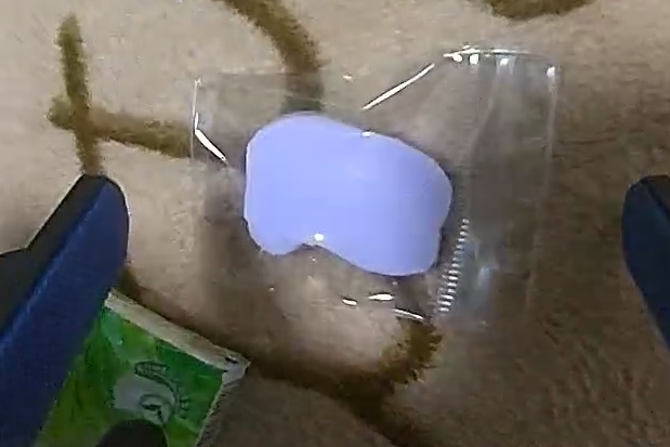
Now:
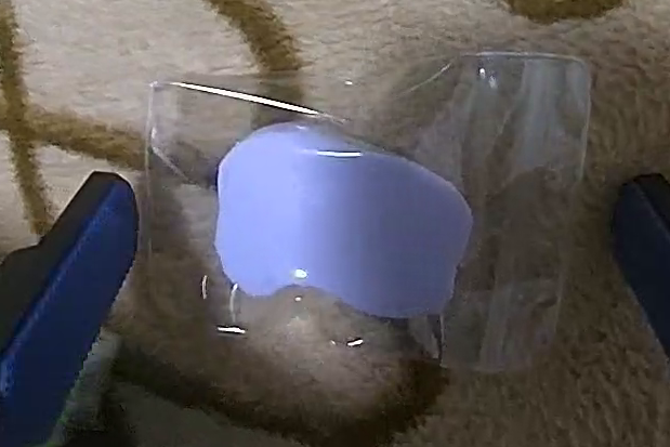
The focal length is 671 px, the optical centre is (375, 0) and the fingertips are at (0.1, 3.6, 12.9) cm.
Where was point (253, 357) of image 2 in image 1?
[276, 314]
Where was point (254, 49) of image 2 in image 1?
[283, 53]
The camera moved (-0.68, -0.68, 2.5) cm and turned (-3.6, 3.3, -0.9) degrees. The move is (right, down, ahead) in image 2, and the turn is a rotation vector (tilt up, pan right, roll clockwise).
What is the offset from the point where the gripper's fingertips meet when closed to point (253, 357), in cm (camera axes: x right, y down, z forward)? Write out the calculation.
Match in image 1: (276, 314)
Lens distortion: too large to triangulate
Estimated depth ≈ 11.0 cm
Right of the camera ≈ -2.3 cm
Down from the camera ≈ 6.6 cm
Offset = (right, down, depth) - fingertips = (-2.3, 6.6, 11.0) - (0.1, 3.6, 12.9) = (-2.4, 3.0, -1.9) cm
Between the fingers? no
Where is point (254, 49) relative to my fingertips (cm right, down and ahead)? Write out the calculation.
Match in image 1: (283, 53)
Lens distortion: small
Corrected for the turn = (283, 53) rotated by (3.6, -3.3, 0.9) degrees = (243, 9)
Disparity in y = 9 - 49 = -40 px
Pixels from centre = 9 - 0 = 9 px
Depth = (focal length * move down - pixels from centre * move ahead) / disparity = (671 * (-0.68) - 9 * 2.5) / (-40) = (-456.28 - 22.5) / (-40) = -478.78 / (-40) = 12.0 cm
Right of the camera = (x - centre x) * depth / focal length = (254 - 375) * 12.0 / 671 = -2.2 cm
Down from the camera = (y - centre y) * depth / focal length = (49 - 0) * 12.0 / 671 = 0.9 cm
Offset = (right, down, depth) - fingertips = (-2.2, 0.9, 12.0) - (0.1, 3.6, 12.9) = (-2.3, -2.7, -0.9) cm
Between the fingers? no
